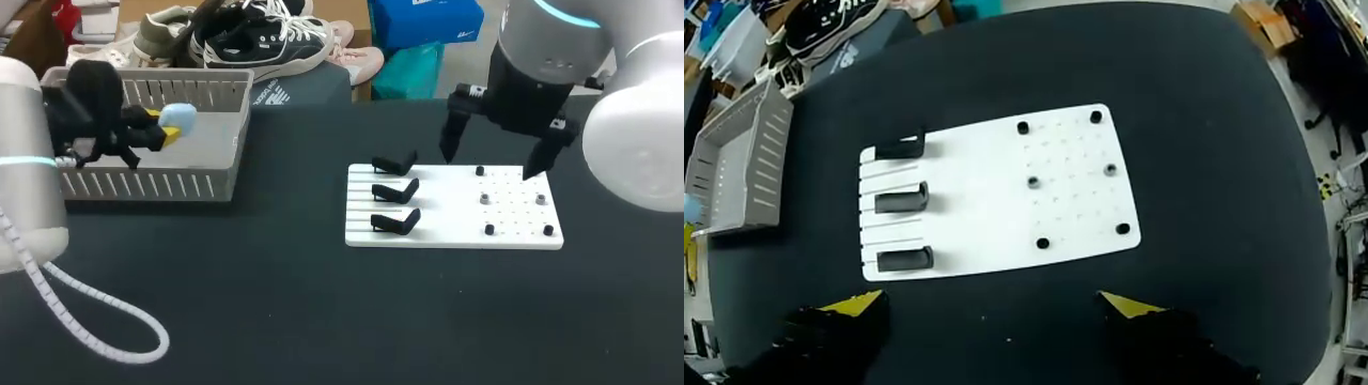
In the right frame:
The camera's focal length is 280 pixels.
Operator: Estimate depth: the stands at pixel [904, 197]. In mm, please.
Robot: Depth: 271 millimetres.
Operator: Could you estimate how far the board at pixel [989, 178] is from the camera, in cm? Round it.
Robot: About 29 centimetres.
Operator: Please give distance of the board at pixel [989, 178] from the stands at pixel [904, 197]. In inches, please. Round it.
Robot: My estimate is 3 inches.
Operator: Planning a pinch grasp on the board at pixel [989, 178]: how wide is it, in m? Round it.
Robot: Maybe 0.16 metres.
